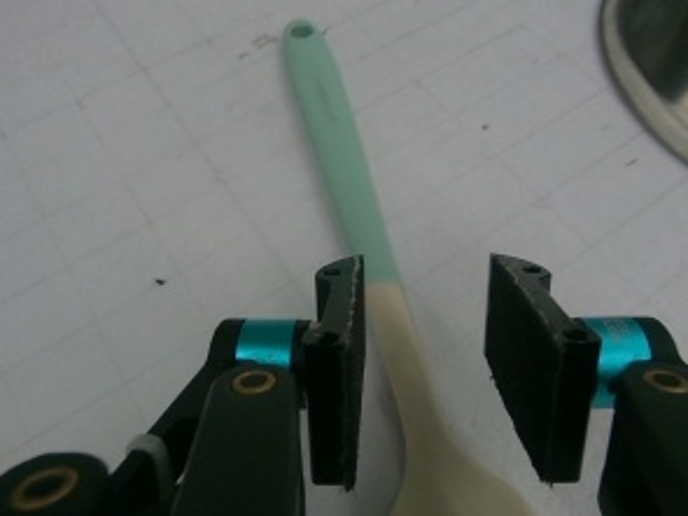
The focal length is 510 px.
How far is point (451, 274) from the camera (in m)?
0.13
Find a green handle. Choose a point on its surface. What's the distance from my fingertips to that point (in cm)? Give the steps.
Where the fingertips would meet: pixel (415, 309), depth ≈ 11.2 cm
Green handle: pixel (318, 87), depth ≈ 16.2 cm
Ahead = object depth - fingertip depth = 16.2 - 11.2 = 5.0 cm
Right of the fingertips ≈ -2.7 cm
Down from the fingertips ≈ -6.8 cm
Distance = √(ahead² + right² + down²) = √(5.0² + (-2.7)² + (-6.8)²) = 8.9 cm
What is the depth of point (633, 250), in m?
0.14
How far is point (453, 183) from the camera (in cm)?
14.7
